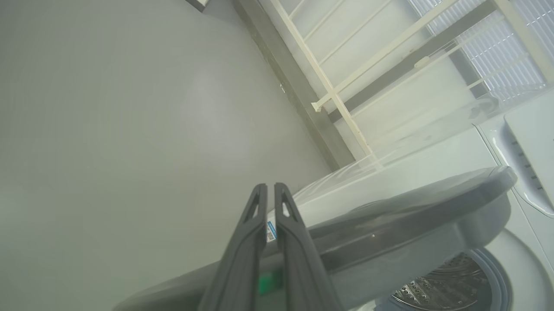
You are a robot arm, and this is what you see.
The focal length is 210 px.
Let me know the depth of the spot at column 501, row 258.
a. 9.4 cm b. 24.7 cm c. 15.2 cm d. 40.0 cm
d
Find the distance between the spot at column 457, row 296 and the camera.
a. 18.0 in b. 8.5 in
a
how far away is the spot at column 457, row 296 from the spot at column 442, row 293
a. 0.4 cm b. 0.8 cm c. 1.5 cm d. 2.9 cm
d
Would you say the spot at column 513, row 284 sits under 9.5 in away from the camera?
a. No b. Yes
a
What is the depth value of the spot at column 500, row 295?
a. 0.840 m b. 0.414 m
b
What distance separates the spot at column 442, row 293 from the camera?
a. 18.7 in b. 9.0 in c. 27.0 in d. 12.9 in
a
